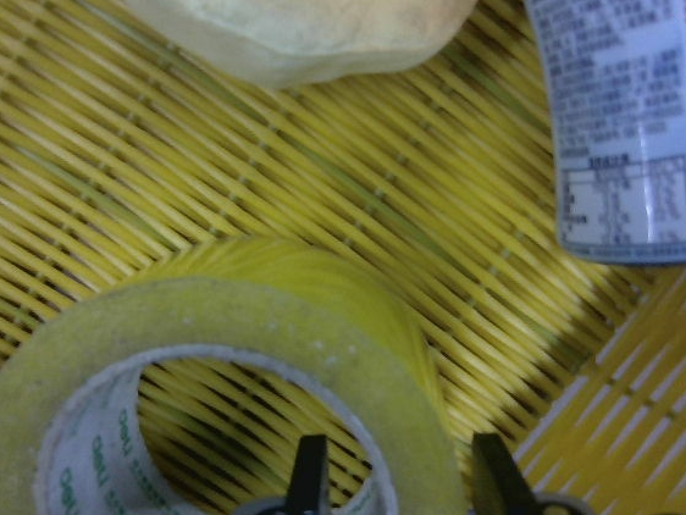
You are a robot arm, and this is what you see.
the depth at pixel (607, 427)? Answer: 15.2 centimetres
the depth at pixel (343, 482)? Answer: 17.7 centimetres
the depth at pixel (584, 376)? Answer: 16.5 centimetres
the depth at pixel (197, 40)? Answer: 12.1 centimetres
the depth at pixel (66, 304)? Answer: 16.9 centimetres
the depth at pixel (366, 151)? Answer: 15.7 centimetres
